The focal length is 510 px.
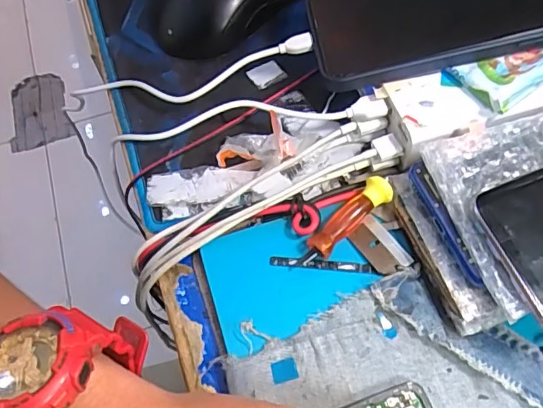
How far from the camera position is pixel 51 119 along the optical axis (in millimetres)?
1416

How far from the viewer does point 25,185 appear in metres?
1.42

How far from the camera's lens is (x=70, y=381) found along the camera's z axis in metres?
0.19

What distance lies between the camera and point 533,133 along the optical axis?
0.27 metres

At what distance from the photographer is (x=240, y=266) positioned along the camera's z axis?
0.28m

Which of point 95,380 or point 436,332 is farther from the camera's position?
point 436,332

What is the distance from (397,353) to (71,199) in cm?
133.0

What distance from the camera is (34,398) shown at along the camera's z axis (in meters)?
0.18

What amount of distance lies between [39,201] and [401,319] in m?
1.38

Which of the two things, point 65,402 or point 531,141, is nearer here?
point 65,402

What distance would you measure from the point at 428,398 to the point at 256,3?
276 mm

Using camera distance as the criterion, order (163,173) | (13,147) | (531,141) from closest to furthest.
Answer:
1. (531,141)
2. (163,173)
3. (13,147)

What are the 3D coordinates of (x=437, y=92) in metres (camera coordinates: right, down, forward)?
(0.094, -0.063, 0.290)

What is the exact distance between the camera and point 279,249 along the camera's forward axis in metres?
0.28

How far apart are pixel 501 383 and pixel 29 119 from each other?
4.770 feet

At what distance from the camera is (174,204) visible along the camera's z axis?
0.986 ft

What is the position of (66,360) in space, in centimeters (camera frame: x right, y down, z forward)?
(-7.6, 5.8, 19.0)

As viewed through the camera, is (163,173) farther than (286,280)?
Yes

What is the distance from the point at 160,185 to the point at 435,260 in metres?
0.17

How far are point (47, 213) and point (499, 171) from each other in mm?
1404

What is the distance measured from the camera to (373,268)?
0.898 feet

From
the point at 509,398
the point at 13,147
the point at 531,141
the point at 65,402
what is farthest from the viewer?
the point at 13,147

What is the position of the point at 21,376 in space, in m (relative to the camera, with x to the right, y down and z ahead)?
(-0.095, 0.065, 0.194)
